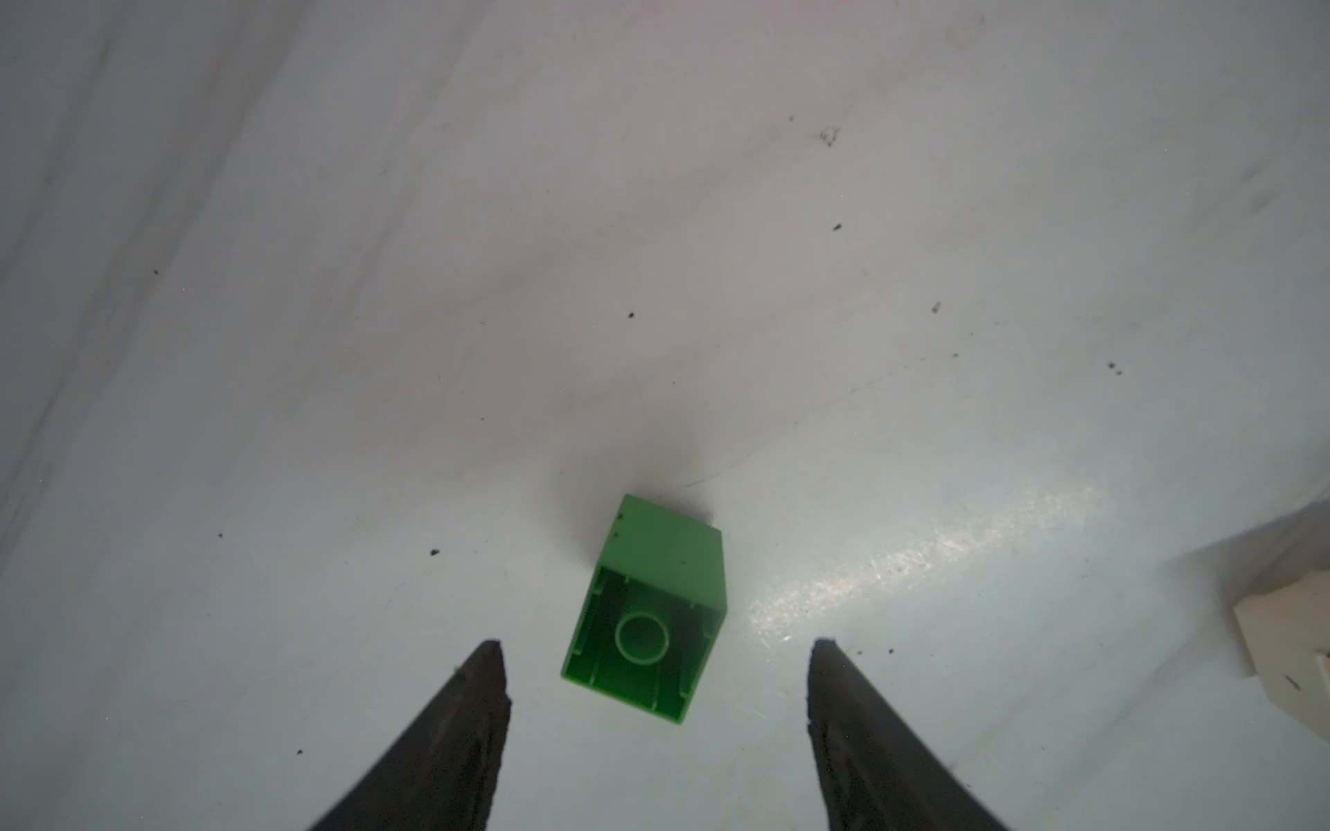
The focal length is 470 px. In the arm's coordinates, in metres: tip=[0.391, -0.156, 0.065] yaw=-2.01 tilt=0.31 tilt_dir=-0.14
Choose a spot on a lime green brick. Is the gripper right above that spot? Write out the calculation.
Lime green brick: pixel (653, 610)
Going straight down, the gripper lands at: (666, 613)
Error right in the image ~ -0.003 m
Error up in the image ~ 0.001 m
Image right, in the arm's axes = (cos(yaw), sin(yaw)) = (cos(-2.01), sin(-2.01)) = (-0.425, -0.905)
Image up, in the arm's axes = (-sin(yaw), cos(yaw)) = (0.905, -0.425)
Move = error right * image right + error up * image up = -0.003 * (-0.425, -0.905) + 0.001 * (0.905, -0.425) = (0.002, 0.002) m
Target = tip + move = (0.391, -0.156) + (0.002, 0.002) = (0.393, -0.154) m
Distance to move = sqrt(0.002**2 + 0.002**2) = 0.003 m
Lined up (within 0.02 m)? 0.003 < 0.02, so yes
